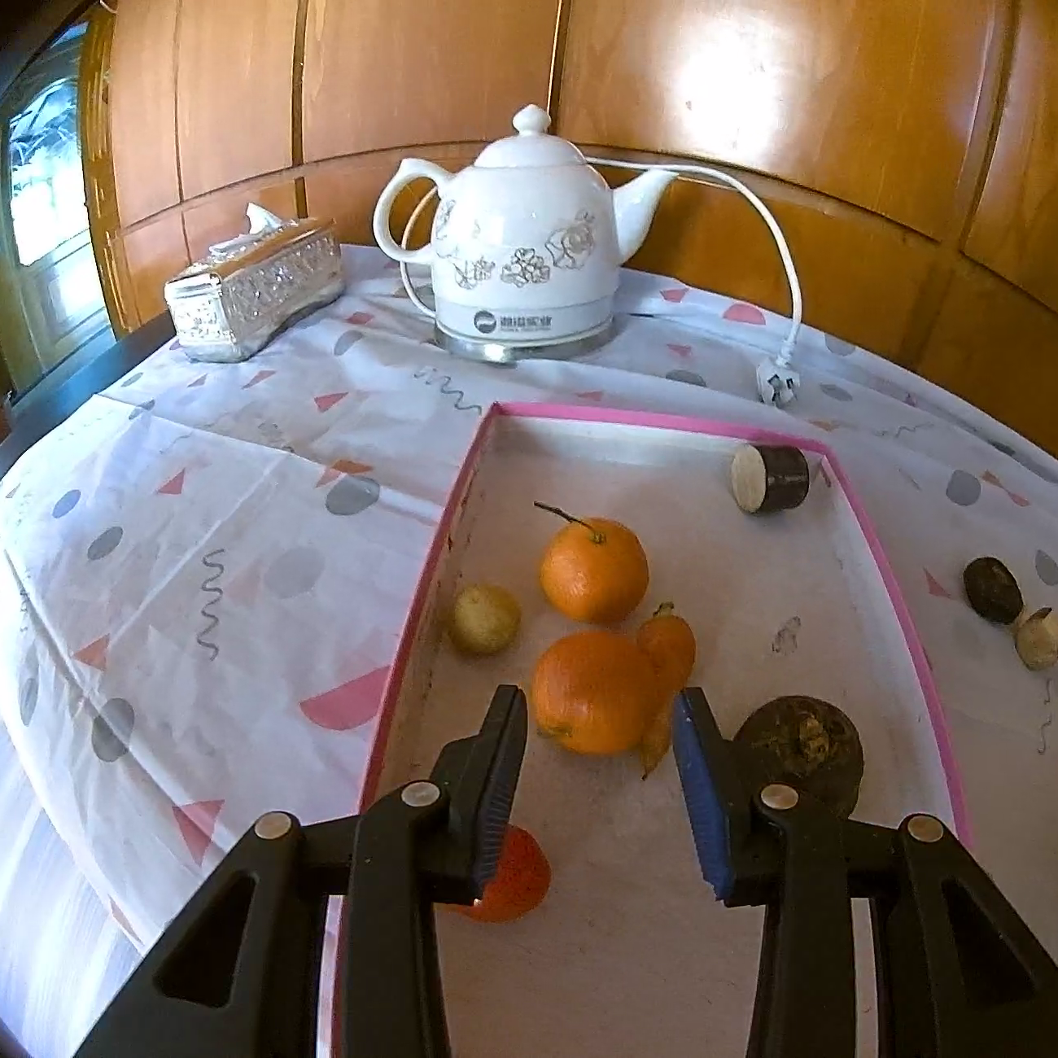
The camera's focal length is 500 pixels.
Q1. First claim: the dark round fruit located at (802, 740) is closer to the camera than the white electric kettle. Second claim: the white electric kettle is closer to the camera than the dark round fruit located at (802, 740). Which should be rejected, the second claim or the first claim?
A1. the second claim

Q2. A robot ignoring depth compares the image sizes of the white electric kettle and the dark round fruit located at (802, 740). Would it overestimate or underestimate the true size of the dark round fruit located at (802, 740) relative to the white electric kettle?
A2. overestimate

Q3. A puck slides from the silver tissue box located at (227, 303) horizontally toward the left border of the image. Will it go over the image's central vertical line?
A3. no

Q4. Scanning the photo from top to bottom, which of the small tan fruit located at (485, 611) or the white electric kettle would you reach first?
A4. the white electric kettle

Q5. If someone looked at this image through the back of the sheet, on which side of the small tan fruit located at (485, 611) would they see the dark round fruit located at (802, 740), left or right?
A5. left

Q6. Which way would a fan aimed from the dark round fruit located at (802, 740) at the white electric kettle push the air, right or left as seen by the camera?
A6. left

